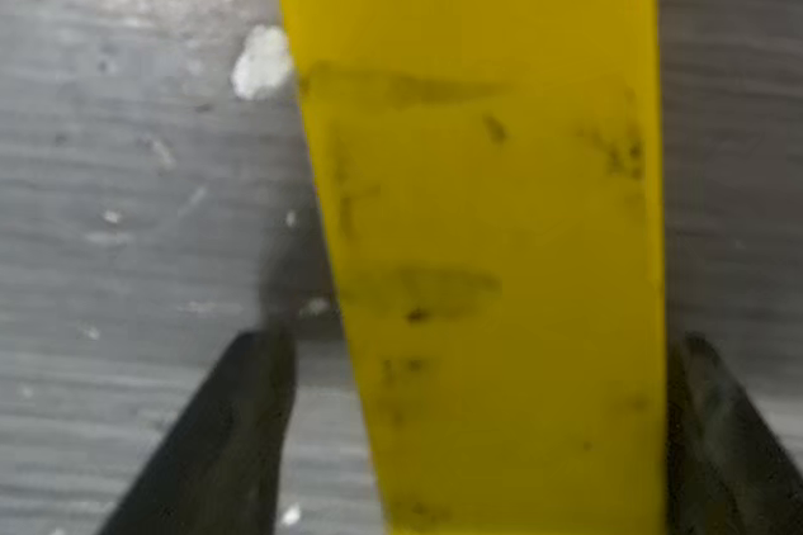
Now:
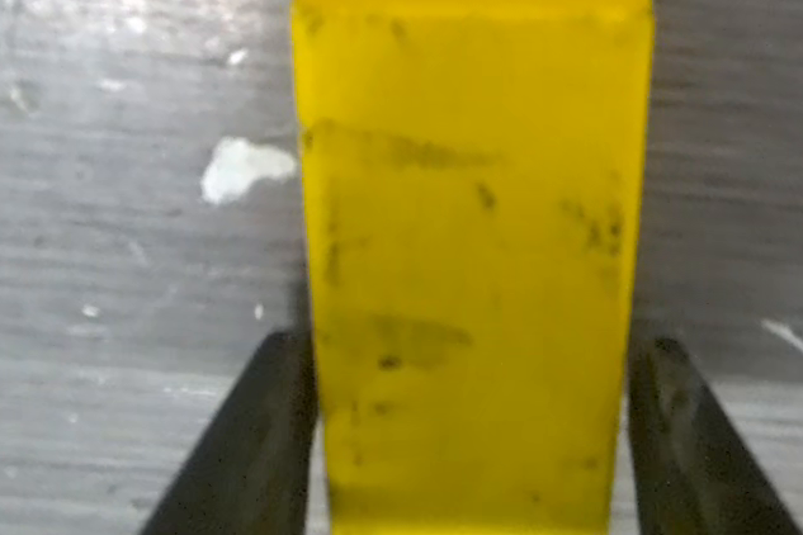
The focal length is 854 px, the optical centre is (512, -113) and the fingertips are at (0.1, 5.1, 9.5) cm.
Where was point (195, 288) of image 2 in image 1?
[224, 192]
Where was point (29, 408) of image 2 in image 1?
[48, 323]
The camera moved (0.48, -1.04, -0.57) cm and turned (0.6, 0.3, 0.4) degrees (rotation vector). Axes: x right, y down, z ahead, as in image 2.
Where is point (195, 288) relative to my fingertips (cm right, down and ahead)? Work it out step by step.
In image 1: (224, 192)
Lens distortion: small, but non-square pixels can throw off triangulation
Depth by eye ~ 9.4 cm
Right of the camera ~ -3.5 cm
Down from the camera ~ 4.1 cm
From the fingertips = (right, down, depth) - fingertips = (-3.5, 4.1, 9.4) - (0.1, 5.1, 9.5) = (-3.6, -1.0, -0.1) cm
Is that point where the fingertips would close? maybe
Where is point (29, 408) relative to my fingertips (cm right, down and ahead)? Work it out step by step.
In image 1: (48, 323)
Lens distortion: small, but non-square pixels can throw off triangulation
Depth by eye ~ 10.0 cm
Right of the camera ~ -5.7 cm
Down from the camera ~ 5.7 cm
From the fingertips = (right, down, depth) - fingertips = (-5.7, 5.7, 10.0) - (0.1, 5.1, 9.5) = (-5.8, 0.6, 0.5) cm
Is that point where the fingertips would close? no
